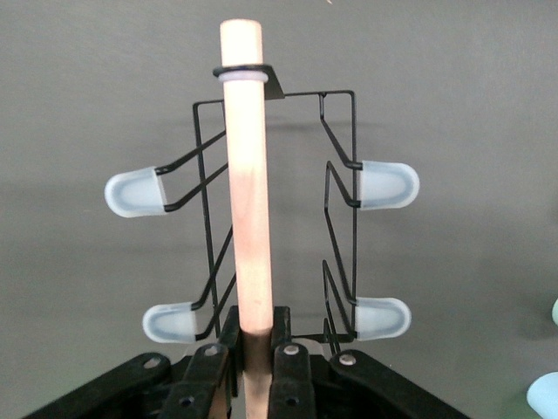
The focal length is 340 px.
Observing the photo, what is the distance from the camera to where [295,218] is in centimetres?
41.3

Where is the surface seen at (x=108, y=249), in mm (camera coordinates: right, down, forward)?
(-214, 44, 416)

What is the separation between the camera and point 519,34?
0.364 m

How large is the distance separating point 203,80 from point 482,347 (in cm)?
51.4

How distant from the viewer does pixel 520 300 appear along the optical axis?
46.0 cm

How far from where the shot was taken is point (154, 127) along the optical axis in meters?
0.377

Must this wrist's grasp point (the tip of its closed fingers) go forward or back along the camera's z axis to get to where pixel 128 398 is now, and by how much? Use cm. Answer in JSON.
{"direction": "back", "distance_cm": 6.6}

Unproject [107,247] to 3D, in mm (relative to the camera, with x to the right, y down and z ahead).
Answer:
(-215, 42, 415)

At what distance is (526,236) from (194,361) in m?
0.470

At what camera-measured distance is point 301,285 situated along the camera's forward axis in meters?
0.438

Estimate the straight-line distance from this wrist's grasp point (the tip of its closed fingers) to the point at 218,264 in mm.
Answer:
265

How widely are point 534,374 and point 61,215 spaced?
68.4 cm

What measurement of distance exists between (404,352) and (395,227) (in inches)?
7.44

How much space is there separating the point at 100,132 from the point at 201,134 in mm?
113

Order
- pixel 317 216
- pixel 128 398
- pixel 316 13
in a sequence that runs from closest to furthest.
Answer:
pixel 128 398 → pixel 316 13 → pixel 317 216

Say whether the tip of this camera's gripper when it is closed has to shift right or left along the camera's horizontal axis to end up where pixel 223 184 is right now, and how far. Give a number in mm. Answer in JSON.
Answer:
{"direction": "left", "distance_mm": 58}

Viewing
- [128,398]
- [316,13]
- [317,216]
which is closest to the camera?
[128,398]

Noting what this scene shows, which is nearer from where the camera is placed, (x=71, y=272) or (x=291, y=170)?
(x=291, y=170)

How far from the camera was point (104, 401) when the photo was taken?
94mm

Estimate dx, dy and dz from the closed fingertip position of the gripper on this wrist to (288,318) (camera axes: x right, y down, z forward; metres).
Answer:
(0.013, -0.016, -0.014)

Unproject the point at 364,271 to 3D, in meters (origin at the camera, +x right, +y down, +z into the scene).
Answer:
(0.107, 0.075, 0.438)

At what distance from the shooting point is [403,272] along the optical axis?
441 millimetres

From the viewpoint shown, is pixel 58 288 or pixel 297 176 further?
pixel 58 288

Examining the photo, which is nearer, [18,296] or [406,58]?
[406,58]

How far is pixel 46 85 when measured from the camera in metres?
0.360

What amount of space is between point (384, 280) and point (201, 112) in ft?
1.010

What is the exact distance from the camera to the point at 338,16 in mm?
353
